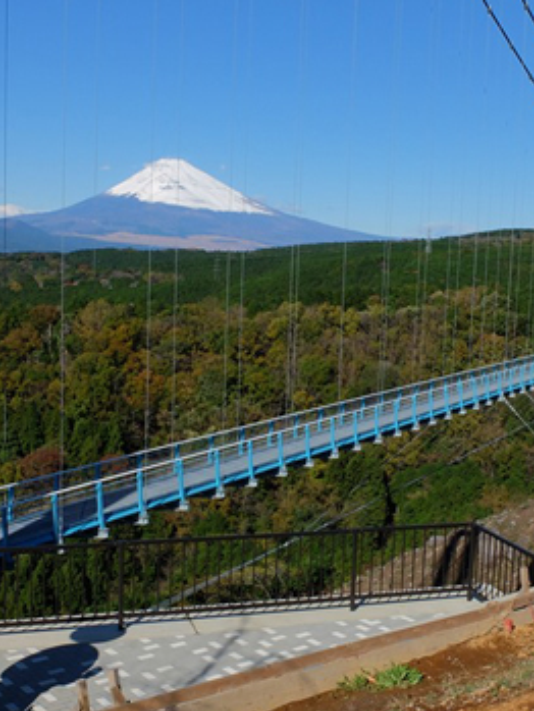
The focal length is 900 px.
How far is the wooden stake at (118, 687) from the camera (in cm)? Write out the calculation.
Edges: (110, 668), (121, 705)
Actual size ≈ 23.0 cm
Size in the image = √((121 − 110)² + (705 − 668)²) = 39 px
Distance = focal length × actual size ÷ size in the image = 900 × 23.0 ÷ 39 = 530.8 cm
